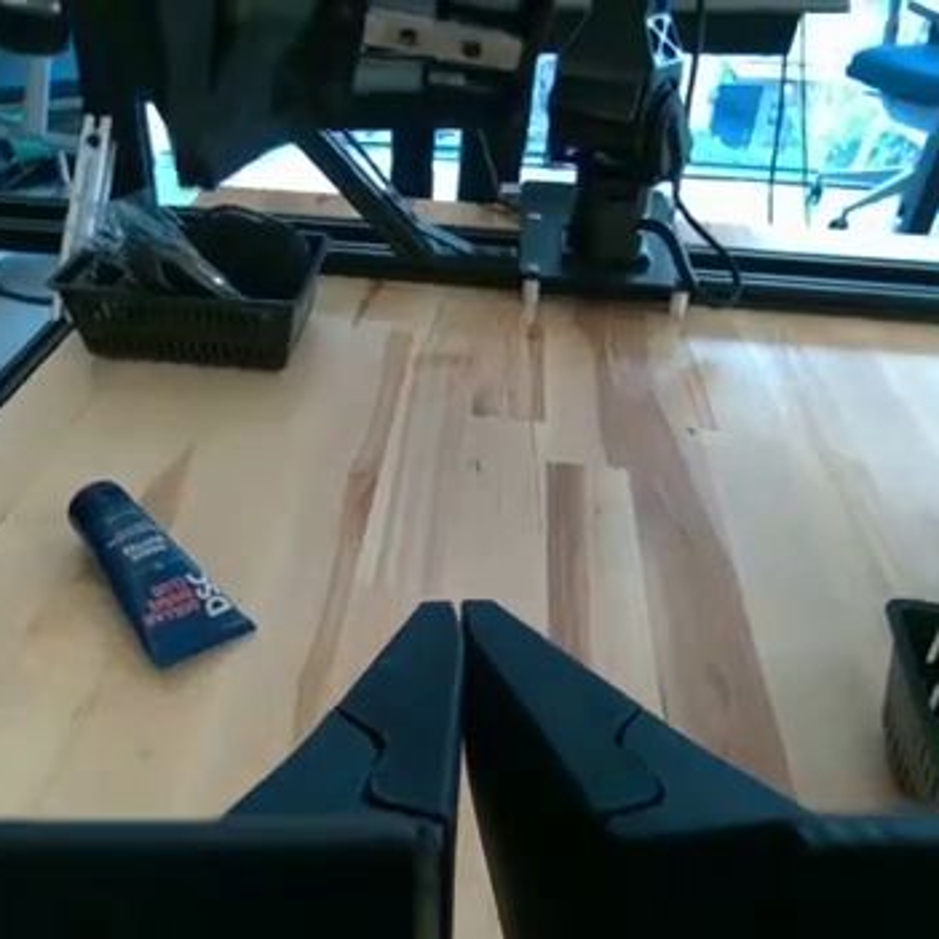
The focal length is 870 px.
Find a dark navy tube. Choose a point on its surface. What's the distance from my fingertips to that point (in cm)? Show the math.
Where the fingertips would meet: pixel (470, 630), depth ≈ 10.9 cm
Dark navy tube: pixel (183, 613), depth ≈ 36.1 cm
Forward = object depth - fingertip depth = 36.1 - 10.9 = 25.2 cm
Right of the fingertips ≈ -9.4 cm
Down from the fingertips ≈ 3.6 cm
Straight-line distance = sqrt(forward^2 + right^2 + down^2) = sqrt(25.2^2 + (-9.4)^2 + 3.6^2) = 27.1 cm
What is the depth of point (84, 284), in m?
0.521
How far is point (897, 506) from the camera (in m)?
0.448
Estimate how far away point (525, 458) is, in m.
0.476
